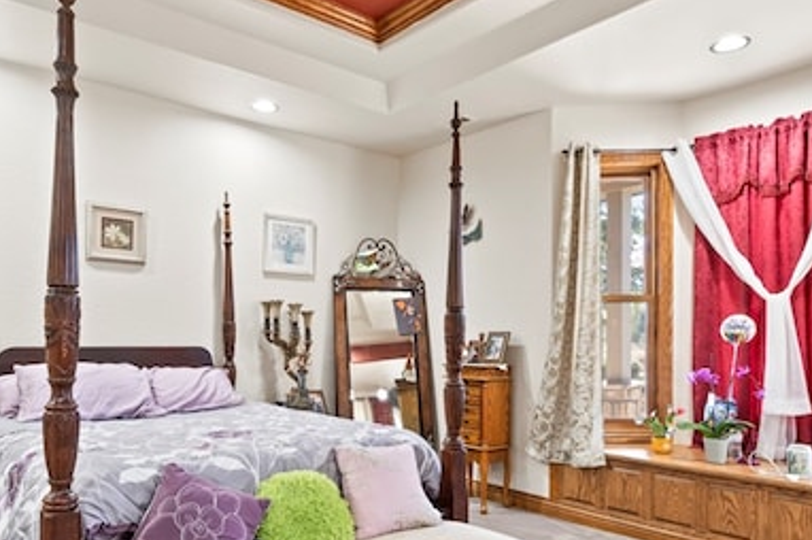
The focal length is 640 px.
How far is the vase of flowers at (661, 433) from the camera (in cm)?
398.4
